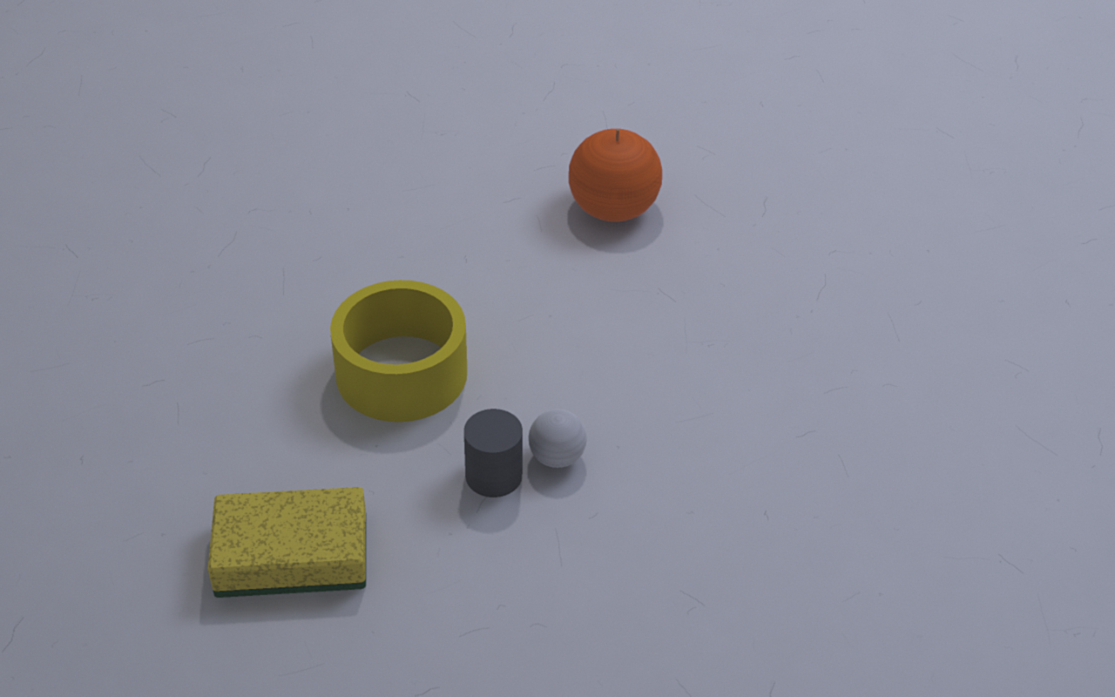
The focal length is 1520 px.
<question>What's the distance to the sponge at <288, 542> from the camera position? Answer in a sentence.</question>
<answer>Its depth is about 0.941 m.</answer>
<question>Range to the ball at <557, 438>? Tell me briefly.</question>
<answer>Approximately 0.999 m.</answer>
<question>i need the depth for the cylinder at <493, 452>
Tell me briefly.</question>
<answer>Around 0.975 m.</answer>
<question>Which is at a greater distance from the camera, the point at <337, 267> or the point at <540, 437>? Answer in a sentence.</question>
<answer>The farther one is the point at <337, 267>.</answer>
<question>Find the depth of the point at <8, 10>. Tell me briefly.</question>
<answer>1.407 m.</answer>
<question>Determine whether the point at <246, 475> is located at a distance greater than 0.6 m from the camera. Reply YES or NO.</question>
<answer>YES</answer>
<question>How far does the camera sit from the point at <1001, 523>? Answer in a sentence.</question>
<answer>I'd say 0.999 m.</answer>
